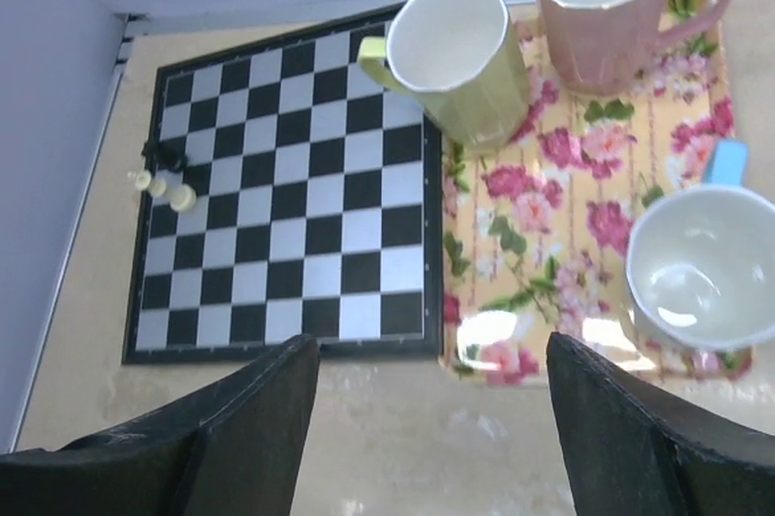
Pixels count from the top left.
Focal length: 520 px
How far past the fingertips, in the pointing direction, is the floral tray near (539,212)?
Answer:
217 mm
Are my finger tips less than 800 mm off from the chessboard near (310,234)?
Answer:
Yep
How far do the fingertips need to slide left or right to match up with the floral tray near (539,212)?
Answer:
Right by 82 mm
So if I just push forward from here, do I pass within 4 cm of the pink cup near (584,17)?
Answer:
Nope
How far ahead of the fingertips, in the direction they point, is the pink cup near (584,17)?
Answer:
237 mm
